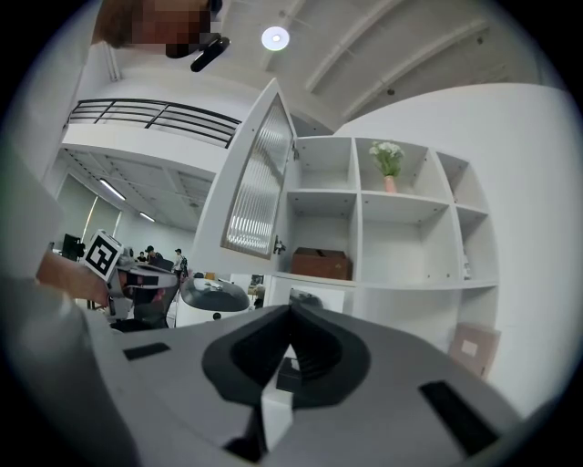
(1) Compute the depth of the surface at column 406, row 246 in camera coordinates.
Solution: About 56.7 cm
(2) From the camera's point of view, is the surface at column 269, row 280 or the surface at column 393, row 124 farther away?
Solution: The surface at column 393, row 124
(3) Can you estimate how far the surface at column 281, row 173 is from the surface at column 269, row 280?
Solution: About 37.7 cm
